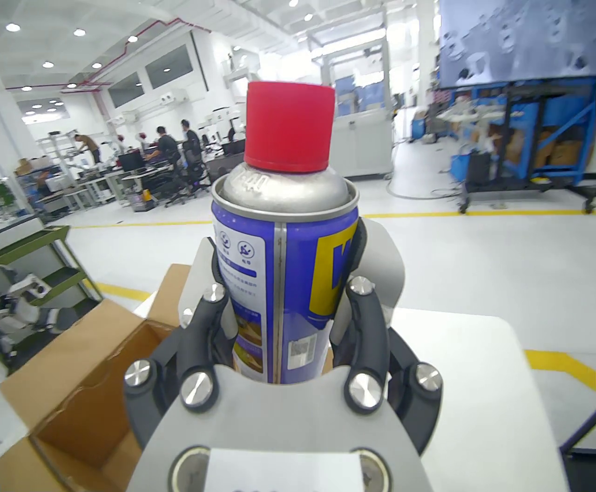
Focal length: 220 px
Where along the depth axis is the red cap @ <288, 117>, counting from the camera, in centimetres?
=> 7.4 cm
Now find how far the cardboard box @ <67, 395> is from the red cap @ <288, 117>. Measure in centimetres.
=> 50.9 cm
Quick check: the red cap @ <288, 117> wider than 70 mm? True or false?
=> false
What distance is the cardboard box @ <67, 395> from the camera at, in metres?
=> 0.310 m
